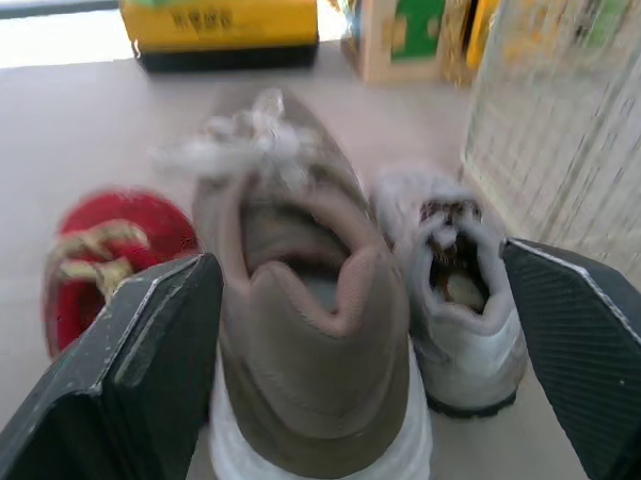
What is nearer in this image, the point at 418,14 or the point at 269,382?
the point at 269,382

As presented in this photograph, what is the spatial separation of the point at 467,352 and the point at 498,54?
0.614ft

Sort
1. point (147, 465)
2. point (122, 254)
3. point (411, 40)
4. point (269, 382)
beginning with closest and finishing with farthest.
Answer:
point (147, 465)
point (269, 382)
point (122, 254)
point (411, 40)

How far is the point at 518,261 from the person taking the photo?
0.311 ft

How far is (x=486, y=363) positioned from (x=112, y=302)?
0.540ft

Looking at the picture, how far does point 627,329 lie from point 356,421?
8.1cm

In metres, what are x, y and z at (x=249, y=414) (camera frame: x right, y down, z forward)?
(-0.022, 0.053, 0.129)

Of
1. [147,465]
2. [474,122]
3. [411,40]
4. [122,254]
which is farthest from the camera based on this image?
[411,40]

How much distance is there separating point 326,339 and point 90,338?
58 mm

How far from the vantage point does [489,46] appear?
10.29 inches

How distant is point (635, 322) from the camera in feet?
0.201

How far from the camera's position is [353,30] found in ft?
1.483

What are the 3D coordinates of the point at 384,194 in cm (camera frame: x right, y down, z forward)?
(4.4, -3.1, 28.5)

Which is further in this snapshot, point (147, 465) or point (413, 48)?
point (413, 48)

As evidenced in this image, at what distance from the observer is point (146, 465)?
0.062 meters

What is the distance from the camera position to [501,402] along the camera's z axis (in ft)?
0.649

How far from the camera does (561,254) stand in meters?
0.082

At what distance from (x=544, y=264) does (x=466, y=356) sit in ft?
0.375

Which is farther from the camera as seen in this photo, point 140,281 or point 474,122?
point 474,122

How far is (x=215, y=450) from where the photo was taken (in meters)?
0.155

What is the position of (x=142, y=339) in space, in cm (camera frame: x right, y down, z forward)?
(-2.7, 1.5, 6.3)

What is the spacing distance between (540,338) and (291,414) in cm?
6.8

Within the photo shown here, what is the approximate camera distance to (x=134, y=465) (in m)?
0.061
